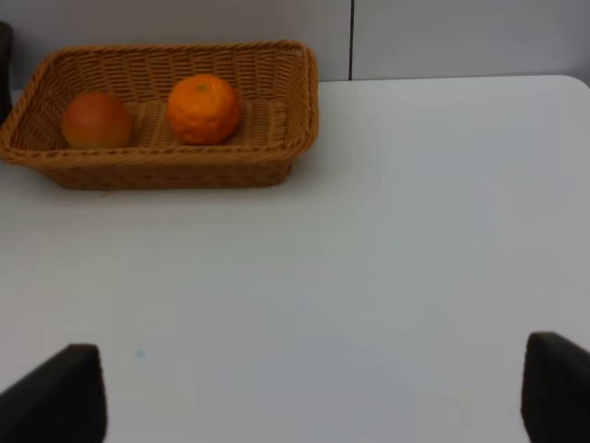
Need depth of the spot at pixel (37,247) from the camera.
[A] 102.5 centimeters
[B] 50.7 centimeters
B
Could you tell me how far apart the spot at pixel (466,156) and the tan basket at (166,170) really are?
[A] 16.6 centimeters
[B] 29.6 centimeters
B
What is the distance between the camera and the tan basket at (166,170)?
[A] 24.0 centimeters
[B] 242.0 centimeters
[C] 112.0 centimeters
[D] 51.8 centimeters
D
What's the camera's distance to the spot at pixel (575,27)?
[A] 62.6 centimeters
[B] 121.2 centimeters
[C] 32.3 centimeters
A
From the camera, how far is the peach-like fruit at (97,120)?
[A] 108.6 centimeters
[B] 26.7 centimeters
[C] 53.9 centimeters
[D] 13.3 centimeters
C
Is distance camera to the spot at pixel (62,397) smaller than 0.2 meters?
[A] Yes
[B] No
A
